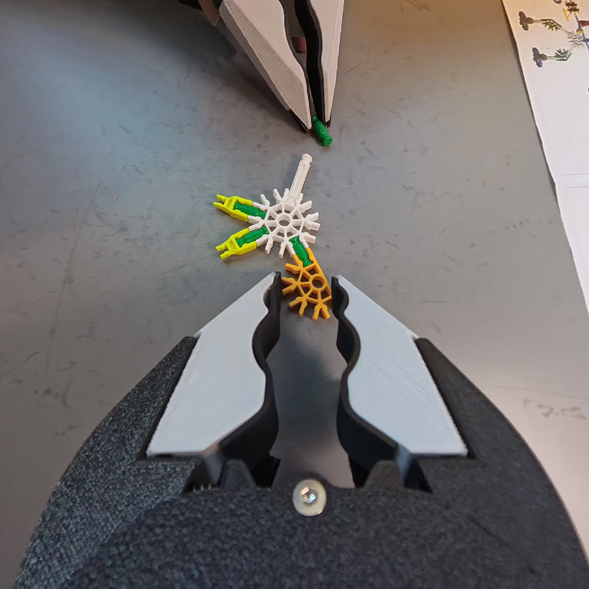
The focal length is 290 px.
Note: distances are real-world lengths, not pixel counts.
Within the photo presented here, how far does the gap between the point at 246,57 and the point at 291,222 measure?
0.114 m

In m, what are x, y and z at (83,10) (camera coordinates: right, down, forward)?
(-0.122, -0.164, 0.188)

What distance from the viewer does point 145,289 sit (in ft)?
0.497

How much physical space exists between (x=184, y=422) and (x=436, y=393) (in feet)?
0.207

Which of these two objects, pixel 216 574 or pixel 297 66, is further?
pixel 297 66

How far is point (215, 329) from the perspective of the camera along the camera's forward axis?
9.9 centimetres

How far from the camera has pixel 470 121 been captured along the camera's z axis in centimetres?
19.0

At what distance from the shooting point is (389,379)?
7.8 cm

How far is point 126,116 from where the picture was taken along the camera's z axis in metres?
0.174

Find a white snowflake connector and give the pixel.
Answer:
[286,220]

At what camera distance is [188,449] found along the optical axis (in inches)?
2.47

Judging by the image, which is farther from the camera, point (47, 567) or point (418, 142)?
point (418, 142)

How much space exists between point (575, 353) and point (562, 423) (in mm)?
41

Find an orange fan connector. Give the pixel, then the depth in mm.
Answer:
(309, 290), 154 mm

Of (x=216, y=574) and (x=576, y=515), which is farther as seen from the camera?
(x=576, y=515)

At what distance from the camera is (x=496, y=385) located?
0.493ft

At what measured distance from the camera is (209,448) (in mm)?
62

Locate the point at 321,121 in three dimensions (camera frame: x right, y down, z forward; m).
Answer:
(0.017, -0.099, 0.176)

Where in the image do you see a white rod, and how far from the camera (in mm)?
[300,175], 166 mm

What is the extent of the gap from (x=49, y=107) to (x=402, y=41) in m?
0.217
